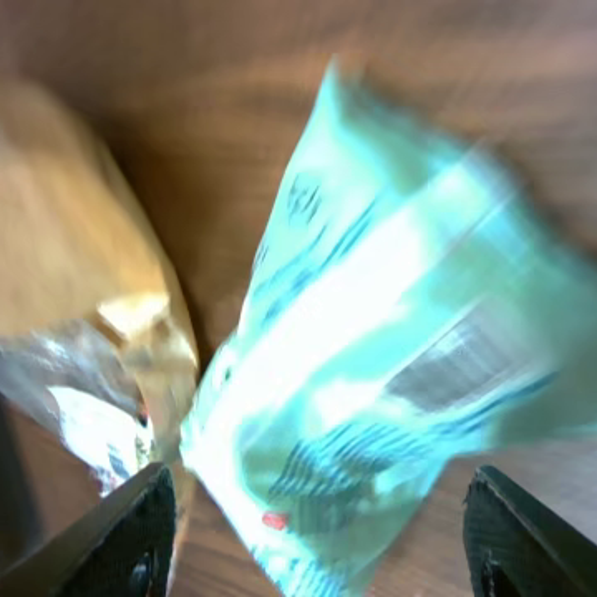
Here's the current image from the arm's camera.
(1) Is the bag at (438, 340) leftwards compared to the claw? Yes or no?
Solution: no
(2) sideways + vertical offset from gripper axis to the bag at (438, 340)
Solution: right by 2.2 cm; up by 2.4 cm
